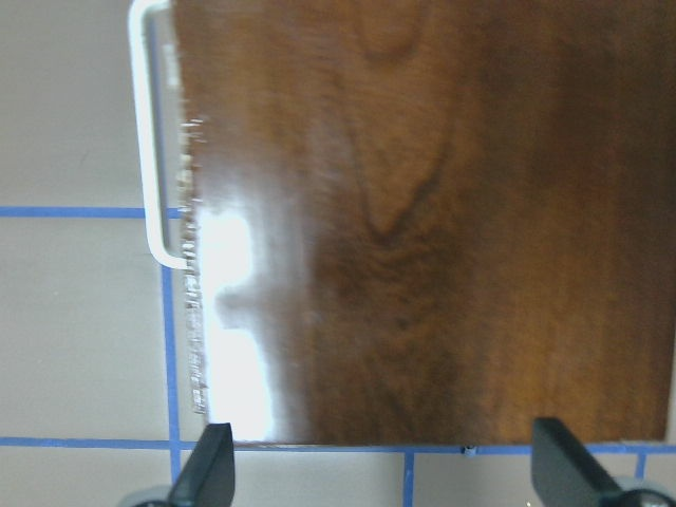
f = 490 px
1. depth from camera for the white handle seen at [153, 221]
(in inches) No need to be exact.
12in
2. Is the gripper currently to the right of the white handle seen at [153, 221], so that it must move left? Yes or no?
yes
3. which way in the cam pic up or down so the jaws face the white handle seen at [153, 221]
up
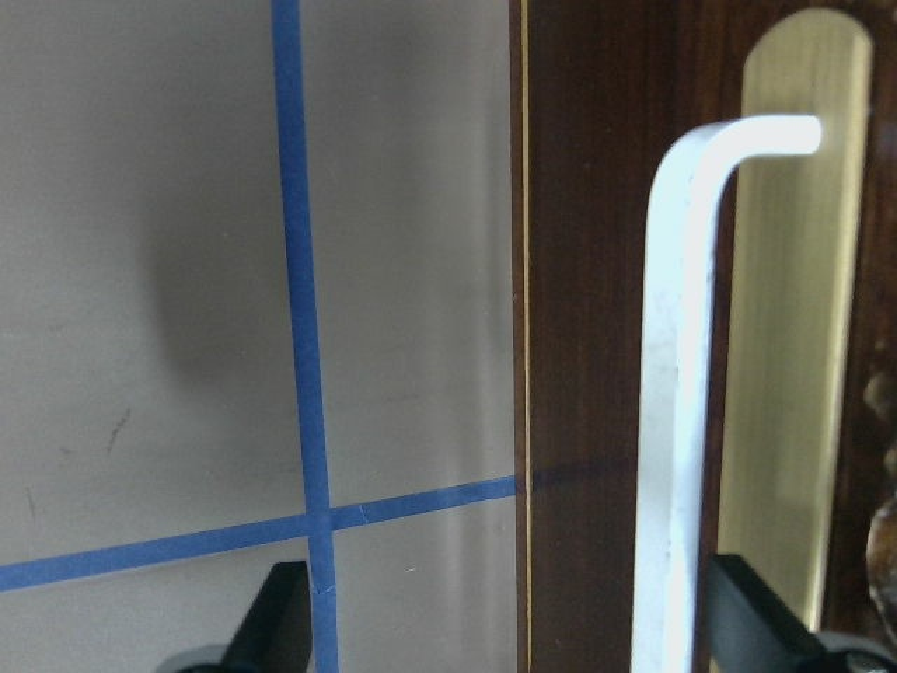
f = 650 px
4. depth from camera for the white handle seen at [695, 167]
(in inches) No need to be exact.
5in
5. Is the gripper currently to the right of the white handle seen at [695, 167], so that it must move left? Yes or no?
no
6. which way in the cam pic up or down so the jaws face the white handle seen at [695, 167]
up
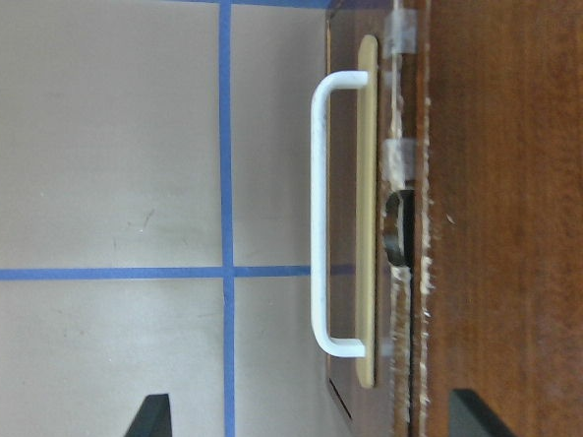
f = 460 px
7. depth from camera for the white handle seen at [345, 79]
(in inches) No need to be exact.
10in
8. Is the gripper currently to the right of the white handle seen at [345, 79], so that it must move left? Yes or no?
no
9. which way in the cam pic up or down so the jaws face the white handle seen at [345, 79]
up
